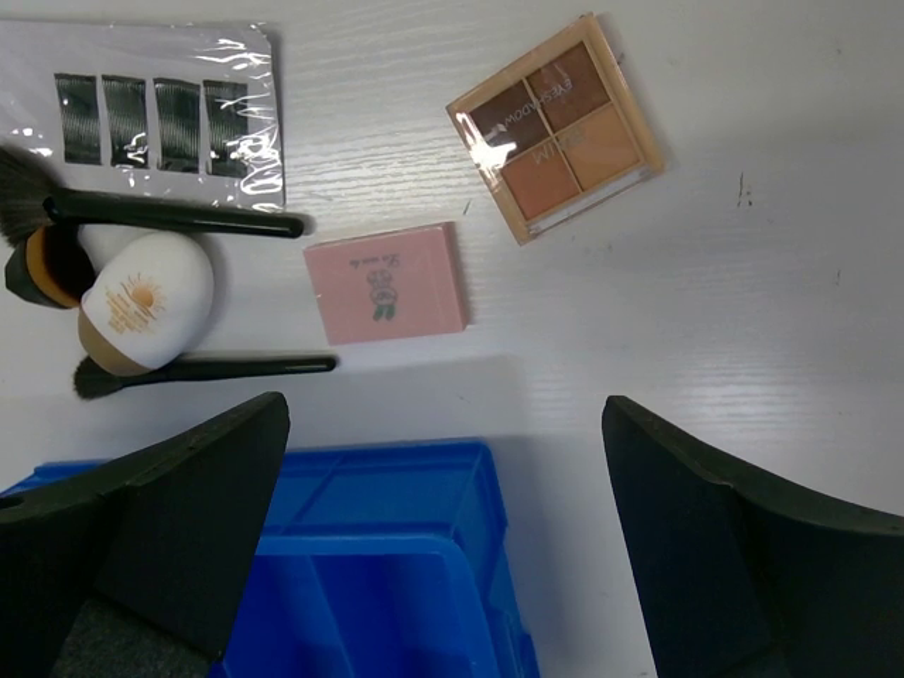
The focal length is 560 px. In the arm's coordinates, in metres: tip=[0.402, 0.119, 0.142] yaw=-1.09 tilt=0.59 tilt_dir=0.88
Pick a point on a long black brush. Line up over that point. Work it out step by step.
Long black brush: pixel (92, 382)
Spot straight below the gripper: (520, 292)
Gap right in the picture ≈ -0.258 m
Gap up in the picture ≈ -0.071 m
Picture right, in the arm's axes = (cos(yaw), sin(yaw)) = (cos(-1.09), sin(-1.09)) = (0.462, -0.887)
Picture up, in the arm's axes = (-sin(yaw), cos(yaw)) = (0.887, 0.462)
Move = gap right × picture right + gap up × picture up = -0.258 × (0.462, -0.887) + (-0.071) × (0.887, 0.462) = (-0.182, 0.196) m
Goal = tip + move = (0.402, 0.119) + (-0.182, 0.196) = (0.220, 0.315) m
Length of the move = √((-0.182)² + 0.196²) = 0.267 m
Lined up already (within 0.02 m)? 0.267 ≥ 0.02, so no
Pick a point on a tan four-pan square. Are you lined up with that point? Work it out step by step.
Tan four-pan square: pixel (557, 134)
Spot straight below the gripper: (520, 292)
Gap right in the picture ≈ 0.014 m
Gap up in the picture ≈ 0.070 m
Picture right, in the arm's axes = (cos(yaw), sin(yaw)) = (cos(-1.09), sin(-1.09)) = (0.462, -0.887)
Picture up, in the arm's axes = (-sin(yaw), cos(yaw)) = (0.887, 0.462)
Move = gap right × picture right + gap up × picture up = 0.014 × (0.462, -0.887) + 0.070 × (0.887, 0.462) = (0.069, 0.020) m
Goal = tip + move = (0.402, 0.119) + (0.069, 0.020) = (0.471, 0.139) m
Length of the move = √(0.069² + 0.020²) = 0.072 m
Lined up (within 0.02 m)? 0.072 ≥ 0.02, so no
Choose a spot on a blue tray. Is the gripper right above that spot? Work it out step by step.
Blue tray: pixel (382, 578)
Spot straight below the gripper: (520, 292)
Gap right in the picture ≈ -0.077 m
Gap up in the picture ≈ -0.183 m
Picture right, in the arm's axes = (cos(yaw), sin(yaw)) = (cos(-1.09), sin(-1.09)) = (0.462, -0.887)
Picture up, in the arm's axes = (-sin(yaw), cos(yaw)) = (0.887, 0.462)
Move = gap right × picture right + gap up × picture up = -0.077 × (0.462, -0.887) + (-0.183) × (0.887, 0.462) = (-0.198, -0.016) m
Goal = tip + move = (0.402, 0.119) + (-0.198, -0.016) = (0.204, 0.103) m
Length of the move = √((-0.198)² + (-0.016)²) = 0.199 m
Lined up (within 0.02 m)? 0.199 ≥ 0.02, so no
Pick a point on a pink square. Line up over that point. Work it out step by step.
Pink square: pixel (387, 286)
Spot straight below the gripper: (520, 292)
Gap right in the picture ≈ -0.063 m
Gap up in the picture ≈ 0.001 m
Picture right, in the arm's axes = (cos(yaw), sin(yaw)) = (cos(-1.09), sin(-1.09)) = (0.462, -0.887)
Picture up, in the arm's axes = (-sin(yaw), cos(yaw)) = (0.887, 0.462)
Move = gap right × picture right + gap up × picture up = -0.063 × (0.462, -0.887) + 0.001 × (0.887, 0.462) = (-0.028, 0.056) m
Goal = tip + move = (0.402, 0.119) + (-0.028, 0.056) = (0.374, 0.175) m
Length of the move = √((-0.028)² + 0.056²) = 0.063 m
Lined up already (within 0.02 m)? 0.063 ≥ 0.02, so no
